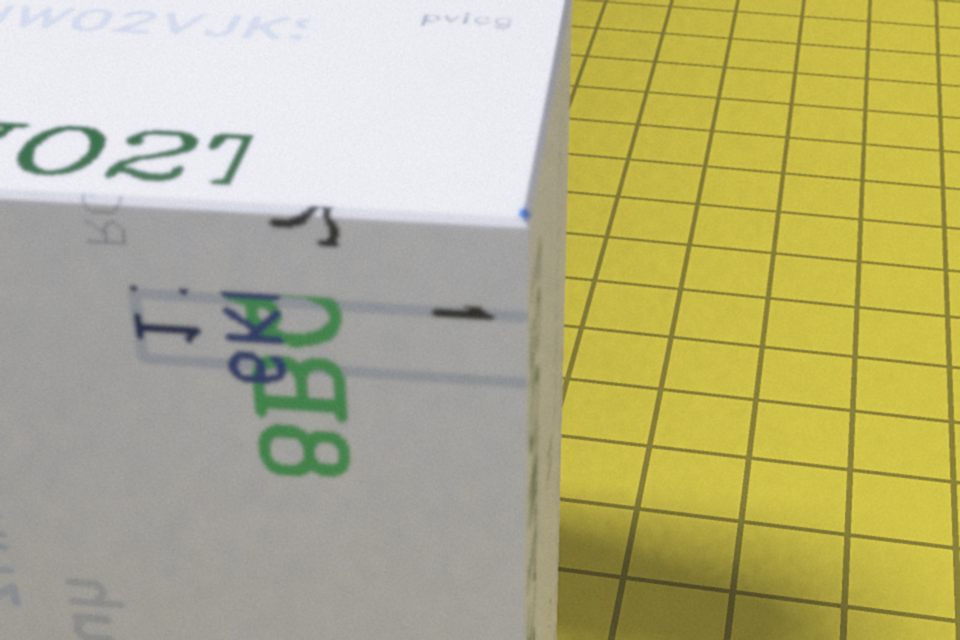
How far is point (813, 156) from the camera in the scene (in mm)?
619

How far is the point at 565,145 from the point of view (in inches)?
9.15

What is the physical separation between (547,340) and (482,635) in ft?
0.123

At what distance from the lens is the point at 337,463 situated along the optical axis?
0.198 m

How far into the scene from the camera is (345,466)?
198 millimetres

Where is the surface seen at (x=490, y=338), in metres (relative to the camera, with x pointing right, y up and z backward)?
(0.001, -0.002, -0.186)

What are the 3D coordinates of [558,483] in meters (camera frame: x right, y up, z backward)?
(0.012, -0.025, -0.268)

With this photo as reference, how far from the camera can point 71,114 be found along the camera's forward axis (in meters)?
0.198

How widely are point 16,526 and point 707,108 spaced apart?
1.557ft

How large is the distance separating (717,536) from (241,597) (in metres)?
0.255

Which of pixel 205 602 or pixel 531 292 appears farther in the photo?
pixel 205 602

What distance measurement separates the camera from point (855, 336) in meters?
0.524

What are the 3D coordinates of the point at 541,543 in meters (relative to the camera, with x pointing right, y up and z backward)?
(0.008, -0.030, -0.233)

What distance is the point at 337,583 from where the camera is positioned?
0.209m

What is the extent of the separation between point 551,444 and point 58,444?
0.071 meters

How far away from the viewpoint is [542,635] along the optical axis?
9.80 inches

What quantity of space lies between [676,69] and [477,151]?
0.501 meters

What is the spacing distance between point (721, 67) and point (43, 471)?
0.511 m

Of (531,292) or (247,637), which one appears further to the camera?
(247,637)

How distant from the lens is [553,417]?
0.798 feet
